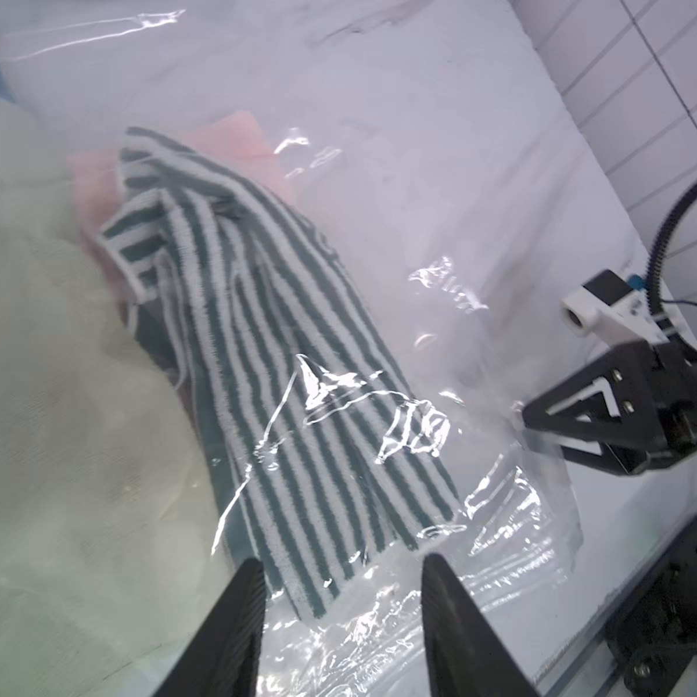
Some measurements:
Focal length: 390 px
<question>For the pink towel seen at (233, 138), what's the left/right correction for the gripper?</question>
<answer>left by 7.8 cm</answer>
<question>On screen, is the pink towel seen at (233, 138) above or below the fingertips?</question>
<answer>above</answer>
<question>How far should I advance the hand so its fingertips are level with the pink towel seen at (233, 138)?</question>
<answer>31.8 cm</answer>
